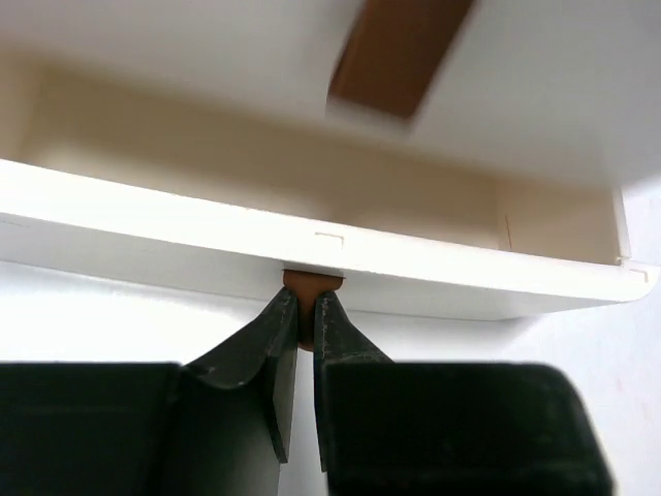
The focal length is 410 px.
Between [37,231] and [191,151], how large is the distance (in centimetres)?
8.9

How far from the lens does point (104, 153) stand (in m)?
0.17

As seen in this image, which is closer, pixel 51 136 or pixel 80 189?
pixel 80 189

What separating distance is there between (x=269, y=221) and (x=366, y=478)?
0.296ft

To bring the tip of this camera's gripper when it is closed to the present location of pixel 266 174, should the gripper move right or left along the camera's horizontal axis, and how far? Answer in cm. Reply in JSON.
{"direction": "left", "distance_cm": 2.2}

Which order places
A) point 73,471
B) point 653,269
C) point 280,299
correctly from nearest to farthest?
point 73,471
point 280,299
point 653,269

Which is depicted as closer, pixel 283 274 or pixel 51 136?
pixel 283 274

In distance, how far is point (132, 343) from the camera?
0.16 metres

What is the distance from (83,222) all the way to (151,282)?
68mm

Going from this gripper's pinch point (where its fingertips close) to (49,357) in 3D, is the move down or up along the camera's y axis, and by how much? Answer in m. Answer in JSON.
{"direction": "down", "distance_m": 0.024}

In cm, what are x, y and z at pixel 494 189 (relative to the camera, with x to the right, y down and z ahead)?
(9.8, -3.5, 23.0)

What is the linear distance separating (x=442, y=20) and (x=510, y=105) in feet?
0.15

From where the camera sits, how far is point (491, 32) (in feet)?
0.30

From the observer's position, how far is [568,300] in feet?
0.48

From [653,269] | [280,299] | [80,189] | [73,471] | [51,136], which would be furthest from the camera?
[51,136]

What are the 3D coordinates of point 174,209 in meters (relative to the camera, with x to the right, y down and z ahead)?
(-0.039, -0.011, 0.107)

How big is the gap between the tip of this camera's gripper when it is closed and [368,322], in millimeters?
56

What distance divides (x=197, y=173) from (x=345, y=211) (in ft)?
0.24

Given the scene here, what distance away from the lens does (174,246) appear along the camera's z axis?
4.31 inches

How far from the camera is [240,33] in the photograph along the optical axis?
103 mm

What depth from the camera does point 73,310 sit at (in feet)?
0.53

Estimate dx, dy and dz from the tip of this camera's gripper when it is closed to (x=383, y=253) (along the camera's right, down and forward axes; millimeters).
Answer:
(24, -16, -28)

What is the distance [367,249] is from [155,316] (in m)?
0.10

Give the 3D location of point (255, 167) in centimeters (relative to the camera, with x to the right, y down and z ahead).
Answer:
(-3.2, -4.0, 19.5)

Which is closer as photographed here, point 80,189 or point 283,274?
point 80,189

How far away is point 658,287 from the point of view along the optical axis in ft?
0.84

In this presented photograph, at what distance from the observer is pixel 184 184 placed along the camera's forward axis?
0.18 meters
